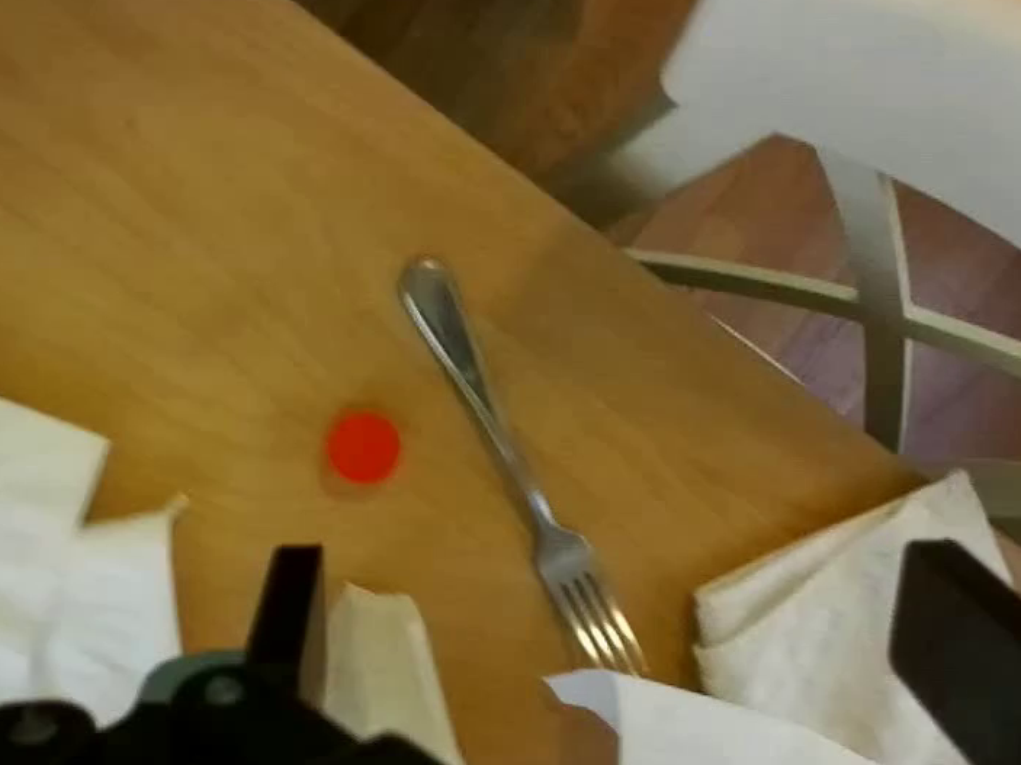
The red disc has a width of 3.2cm.
